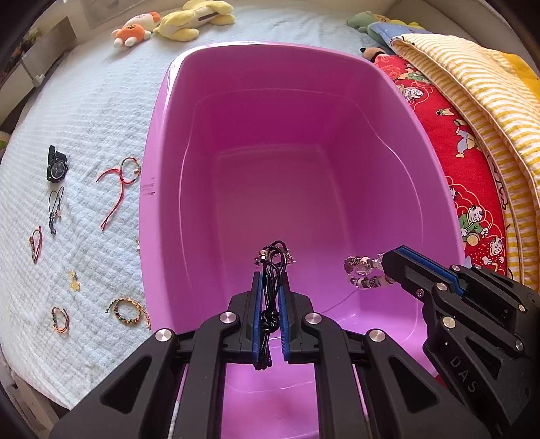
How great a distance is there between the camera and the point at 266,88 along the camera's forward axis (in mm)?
214

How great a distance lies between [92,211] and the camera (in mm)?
264

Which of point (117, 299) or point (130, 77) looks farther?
point (130, 77)

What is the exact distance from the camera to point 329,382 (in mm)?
48

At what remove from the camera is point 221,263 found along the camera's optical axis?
275mm

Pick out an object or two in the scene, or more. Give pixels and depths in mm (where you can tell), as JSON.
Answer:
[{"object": "large pink plastic tub", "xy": [162, 111], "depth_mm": 121}, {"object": "red pillow", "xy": [449, 134]}, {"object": "dark cord", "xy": [56, 208]}, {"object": "yellow charm", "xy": [73, 281]}, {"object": "black cord bracelet", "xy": [273, 270]}, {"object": "black watch", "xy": [57, 165]}]

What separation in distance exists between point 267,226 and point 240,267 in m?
0.070

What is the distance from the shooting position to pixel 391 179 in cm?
21.6

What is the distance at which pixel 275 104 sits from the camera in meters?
0.242

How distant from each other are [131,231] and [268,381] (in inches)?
11.06

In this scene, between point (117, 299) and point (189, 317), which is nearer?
point (189, 317)

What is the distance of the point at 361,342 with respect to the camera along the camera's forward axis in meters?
0.068

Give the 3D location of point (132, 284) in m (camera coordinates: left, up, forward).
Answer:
(0.207, -0.087, 0.251)

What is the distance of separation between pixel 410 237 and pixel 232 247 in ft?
0.760

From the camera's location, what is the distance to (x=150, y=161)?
0.111 metres

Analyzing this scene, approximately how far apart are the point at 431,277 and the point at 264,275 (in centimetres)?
9.9

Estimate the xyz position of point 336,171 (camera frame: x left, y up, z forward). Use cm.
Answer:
(-11.1, 9.2, 32.9)
